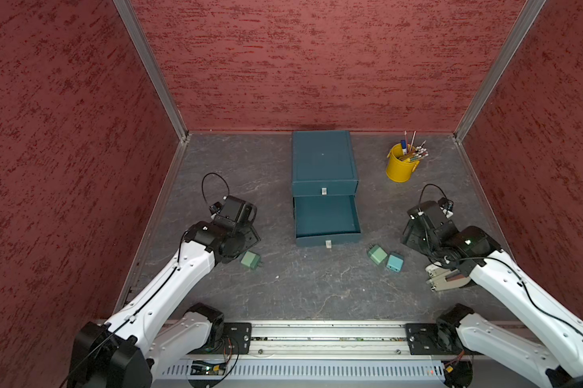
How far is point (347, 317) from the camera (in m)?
0.792
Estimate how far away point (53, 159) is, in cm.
63.6
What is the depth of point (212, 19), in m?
0.895
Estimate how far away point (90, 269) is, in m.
0.740
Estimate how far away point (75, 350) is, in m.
0.396
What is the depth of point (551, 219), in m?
0.806
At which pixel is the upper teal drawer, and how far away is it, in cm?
(308, 187), 82.8 cm
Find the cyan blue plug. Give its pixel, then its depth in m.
(395, 263), 0.867 m
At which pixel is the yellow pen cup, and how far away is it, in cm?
(399, 171), 103.9 cm
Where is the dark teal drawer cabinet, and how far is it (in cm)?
(327, 190), 83.1 cm
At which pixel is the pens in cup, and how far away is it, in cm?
(415, 152), 95.1 cm
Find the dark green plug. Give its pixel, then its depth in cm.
(250, 259), 86.8 cm
